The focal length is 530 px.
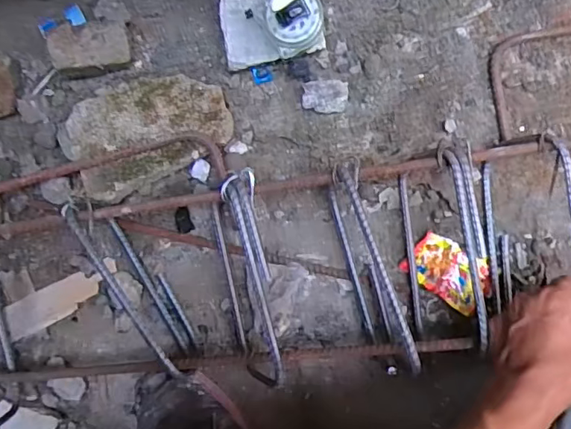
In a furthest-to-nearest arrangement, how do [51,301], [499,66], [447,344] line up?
[51,301] → [499,66] → [447,344]

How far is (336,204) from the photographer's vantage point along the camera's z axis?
0.576 metres

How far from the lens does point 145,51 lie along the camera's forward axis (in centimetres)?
59.0

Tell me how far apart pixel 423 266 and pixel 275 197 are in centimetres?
17.8

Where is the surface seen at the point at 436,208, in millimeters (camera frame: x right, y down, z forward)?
(164, -6, 576)

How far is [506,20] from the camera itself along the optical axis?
1.848 feet

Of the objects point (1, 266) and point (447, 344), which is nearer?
point (447, 344)

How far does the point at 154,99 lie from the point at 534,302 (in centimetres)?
41.3

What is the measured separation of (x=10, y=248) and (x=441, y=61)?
0.530 m

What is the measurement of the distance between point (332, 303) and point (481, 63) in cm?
30.3

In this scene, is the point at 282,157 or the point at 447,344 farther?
the point at 282,157

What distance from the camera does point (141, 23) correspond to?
1.927ft

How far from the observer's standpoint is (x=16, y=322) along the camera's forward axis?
23.85 inches

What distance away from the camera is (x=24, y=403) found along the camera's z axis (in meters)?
0.589

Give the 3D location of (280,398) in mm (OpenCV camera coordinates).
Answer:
(-5, 203, 584)

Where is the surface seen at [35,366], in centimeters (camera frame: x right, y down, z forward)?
(-28.5, 17.3, 60.2)

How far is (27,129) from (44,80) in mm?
58

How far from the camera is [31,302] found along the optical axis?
24.03 inches

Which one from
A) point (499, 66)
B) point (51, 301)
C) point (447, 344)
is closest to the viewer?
point (447, 344)

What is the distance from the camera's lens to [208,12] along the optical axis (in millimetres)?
582

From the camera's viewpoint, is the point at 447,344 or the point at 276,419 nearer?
the point at 447,344

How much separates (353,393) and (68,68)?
1.509 feet

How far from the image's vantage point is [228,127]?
0.563 m
